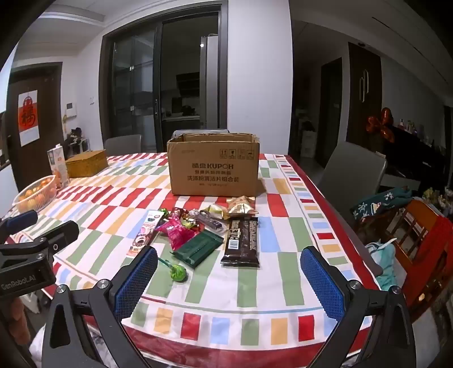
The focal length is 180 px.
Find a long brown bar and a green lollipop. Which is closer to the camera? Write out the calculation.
Long brown bar: at (242, 240), depth ~ 30.6 cm
Green lollipop: at (178, 272), depth ~ 23.3 cm
Compare the depths: 23.3 < 30.6
Closer: green lollipop
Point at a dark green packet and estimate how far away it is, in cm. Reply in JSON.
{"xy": [198, 247], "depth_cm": 29.6}
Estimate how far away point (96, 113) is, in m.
1.522
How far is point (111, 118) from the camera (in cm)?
167.7
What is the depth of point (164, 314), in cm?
18.3
